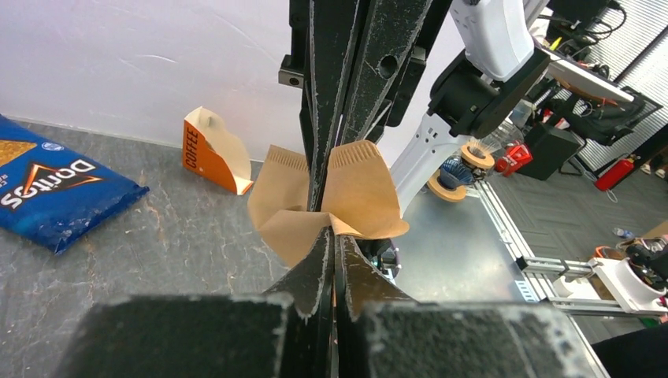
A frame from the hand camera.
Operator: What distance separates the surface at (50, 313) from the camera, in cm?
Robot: 44.2 cm from the camera.
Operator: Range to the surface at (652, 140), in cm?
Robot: 327.3 cm from the camera.
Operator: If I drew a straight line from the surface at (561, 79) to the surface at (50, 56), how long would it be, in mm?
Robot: Approximately 1193 mm.
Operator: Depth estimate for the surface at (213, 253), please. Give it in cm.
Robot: 58.6 cm.
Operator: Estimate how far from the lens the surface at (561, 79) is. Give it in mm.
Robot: 940 mm, roughly.
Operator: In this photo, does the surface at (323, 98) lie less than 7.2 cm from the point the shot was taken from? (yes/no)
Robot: no
